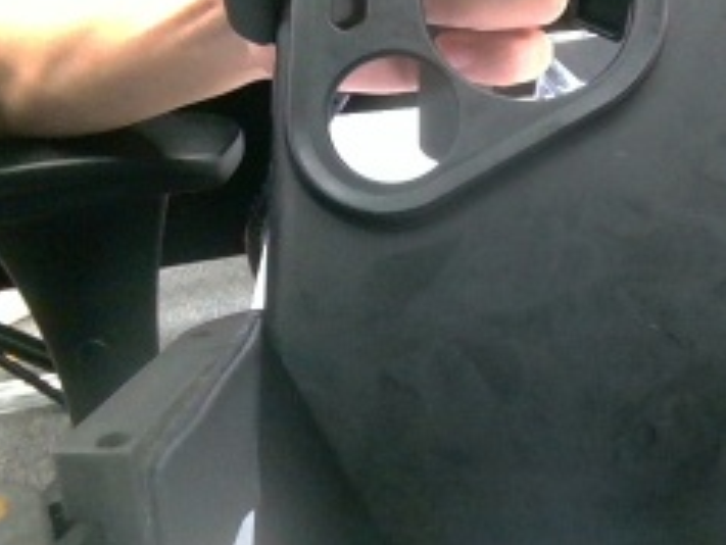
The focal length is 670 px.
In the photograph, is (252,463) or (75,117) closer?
(252,463)

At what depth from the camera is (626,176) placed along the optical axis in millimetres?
80

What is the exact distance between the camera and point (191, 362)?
0.274 feet

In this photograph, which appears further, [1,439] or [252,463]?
[1,439]

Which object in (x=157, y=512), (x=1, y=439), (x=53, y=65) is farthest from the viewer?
(x=1, y=439)

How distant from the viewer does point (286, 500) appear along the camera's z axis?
87mm

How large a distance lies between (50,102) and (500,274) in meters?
0.344

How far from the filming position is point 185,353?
8.7cm

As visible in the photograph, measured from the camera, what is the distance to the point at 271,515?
0.088m

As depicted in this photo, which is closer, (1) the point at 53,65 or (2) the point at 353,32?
(2) the point at 353,32

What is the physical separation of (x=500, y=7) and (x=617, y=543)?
165mm

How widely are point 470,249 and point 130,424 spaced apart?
0.043 meters

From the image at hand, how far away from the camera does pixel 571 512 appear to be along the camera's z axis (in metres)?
0.079

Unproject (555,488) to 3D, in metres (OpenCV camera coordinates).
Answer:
(0.024, 0.027, 0.079)

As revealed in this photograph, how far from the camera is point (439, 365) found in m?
0.083

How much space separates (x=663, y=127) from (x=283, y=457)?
2.53 inches

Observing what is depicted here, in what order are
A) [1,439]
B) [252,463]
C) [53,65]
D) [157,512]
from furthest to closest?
[1,439] > [53,65] > [252,463] > [157,512]

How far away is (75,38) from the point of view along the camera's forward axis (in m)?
0.349

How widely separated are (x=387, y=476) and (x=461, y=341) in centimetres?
1.9

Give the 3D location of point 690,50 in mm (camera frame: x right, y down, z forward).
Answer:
(42, -29, 81)

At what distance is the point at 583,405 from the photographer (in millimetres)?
80

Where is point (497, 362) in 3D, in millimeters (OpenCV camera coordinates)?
(17, 11, 82)
